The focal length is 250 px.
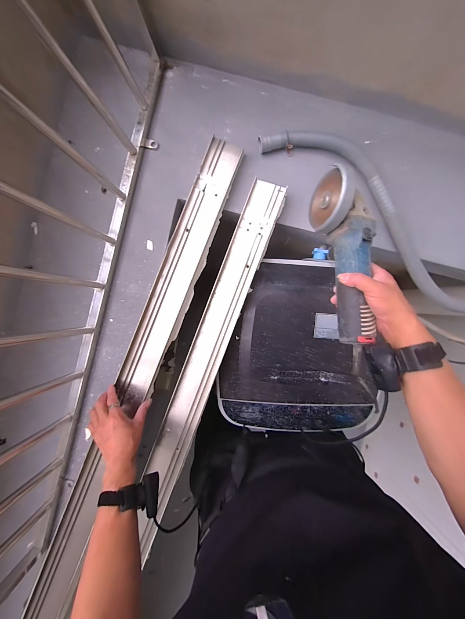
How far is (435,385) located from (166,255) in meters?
0.529

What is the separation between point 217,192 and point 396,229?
42.8 centimetres

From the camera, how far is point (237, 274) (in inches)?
22.33

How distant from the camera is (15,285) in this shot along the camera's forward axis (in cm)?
56.0

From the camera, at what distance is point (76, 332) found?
527 mm

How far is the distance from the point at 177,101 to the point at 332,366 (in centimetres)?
73.1

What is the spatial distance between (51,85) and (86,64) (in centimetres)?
12.2

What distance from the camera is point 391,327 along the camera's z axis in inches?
14.47

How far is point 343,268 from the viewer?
16.14 inches

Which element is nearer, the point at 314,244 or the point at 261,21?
the point at 261,21

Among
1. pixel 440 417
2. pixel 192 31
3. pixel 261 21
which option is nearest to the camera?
pixel 440 417

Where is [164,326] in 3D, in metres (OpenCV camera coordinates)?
(-0.156, 0.039, 0.567)

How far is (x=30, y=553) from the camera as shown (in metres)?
0.567

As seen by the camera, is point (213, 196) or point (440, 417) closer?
point (440, 417)

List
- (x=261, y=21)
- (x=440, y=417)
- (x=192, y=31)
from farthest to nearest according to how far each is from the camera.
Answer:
(x=192, y=31), (x=261, y=21), (x=440, y=417)

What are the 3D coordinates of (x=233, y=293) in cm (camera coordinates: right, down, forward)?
(0.2, -3.6, 56.5)

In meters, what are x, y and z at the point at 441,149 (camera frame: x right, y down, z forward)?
(0.541, -0.416, 0.642)

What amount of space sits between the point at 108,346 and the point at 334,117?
30.38 inches

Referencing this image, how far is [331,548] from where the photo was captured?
26.7 cm

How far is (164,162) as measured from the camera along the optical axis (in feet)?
1.902

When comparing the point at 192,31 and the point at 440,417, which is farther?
the point at 192,31

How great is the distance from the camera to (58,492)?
0.581m

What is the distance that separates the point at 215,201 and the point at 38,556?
931 millimetres
